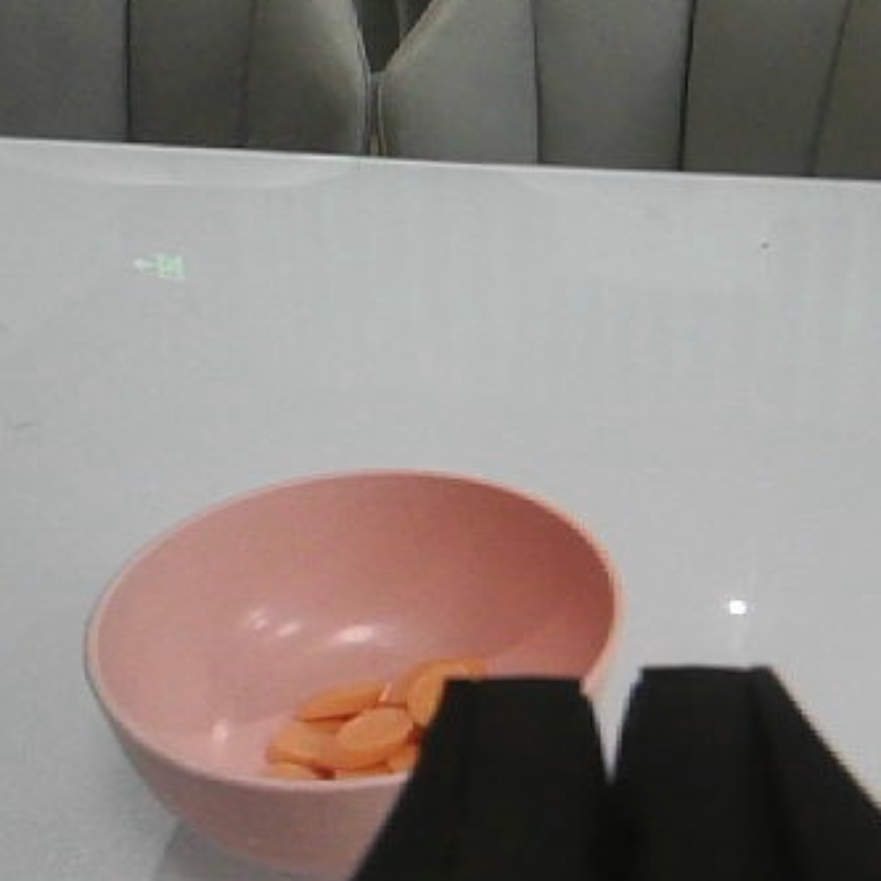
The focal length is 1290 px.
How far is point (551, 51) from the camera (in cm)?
105.3
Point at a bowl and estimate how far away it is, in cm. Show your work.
Location: (308, 586)
Opposite edges: (147, 779), (536, 500)
Size in the image = sqrt((536 - 147)^2 + (779 - 500)^2) = 479 px
True size: about 13.3 cm
Depth = focal length * true size / size in the image = 1290 * 13.3 / 479 = 35.8 cm
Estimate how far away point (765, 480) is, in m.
0.49
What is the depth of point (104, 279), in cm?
67.0
